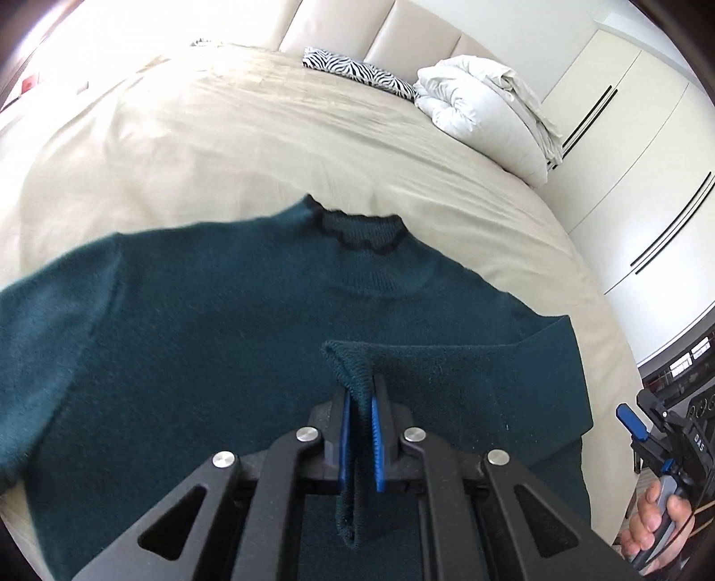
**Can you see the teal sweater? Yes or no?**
yes

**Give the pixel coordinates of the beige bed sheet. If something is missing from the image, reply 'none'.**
x=224, y=134

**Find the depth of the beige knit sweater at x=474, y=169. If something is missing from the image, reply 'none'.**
none

